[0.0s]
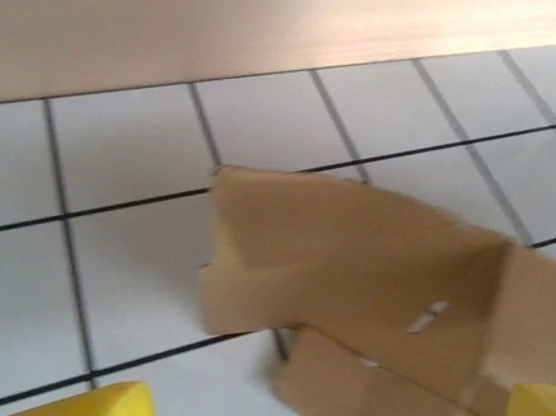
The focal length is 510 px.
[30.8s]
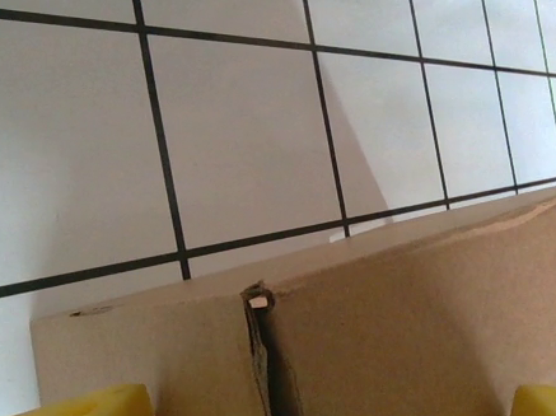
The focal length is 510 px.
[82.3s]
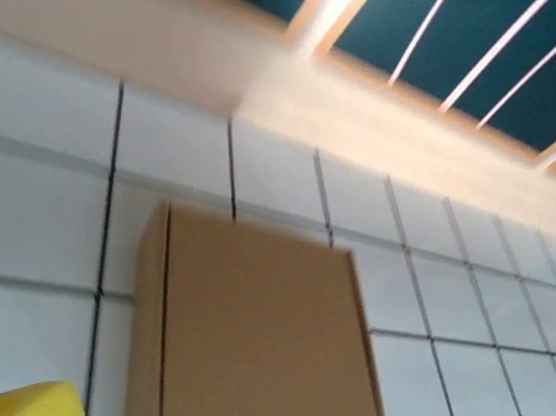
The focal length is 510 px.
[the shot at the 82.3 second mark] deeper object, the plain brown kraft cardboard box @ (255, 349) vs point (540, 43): point (540, 43)
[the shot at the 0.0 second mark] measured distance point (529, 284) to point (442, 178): 22.6 cm
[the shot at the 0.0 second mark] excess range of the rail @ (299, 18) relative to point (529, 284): 21.5 cm
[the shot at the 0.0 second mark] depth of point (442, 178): 37.4 cm
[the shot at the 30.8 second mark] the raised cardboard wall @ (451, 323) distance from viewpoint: 9.1 cm
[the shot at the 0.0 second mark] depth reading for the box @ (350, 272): 22.0 cm
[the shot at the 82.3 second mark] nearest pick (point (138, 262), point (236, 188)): point (138, 262)
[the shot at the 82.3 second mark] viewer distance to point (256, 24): 40.9 cm
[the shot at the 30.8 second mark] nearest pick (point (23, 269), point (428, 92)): point (23, 269)
